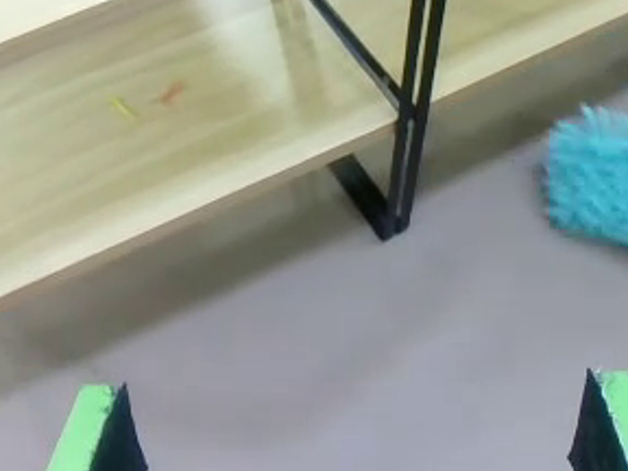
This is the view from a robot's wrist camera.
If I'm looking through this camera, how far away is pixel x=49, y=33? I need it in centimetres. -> Maybe 33.1 centimetres.
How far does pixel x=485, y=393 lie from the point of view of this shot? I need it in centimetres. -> It's about 59.4 centimetres away.
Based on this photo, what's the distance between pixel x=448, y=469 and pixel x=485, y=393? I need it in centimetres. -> Somewhere around 6.7 centimetres.
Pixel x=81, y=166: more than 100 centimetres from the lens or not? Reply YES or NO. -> NO
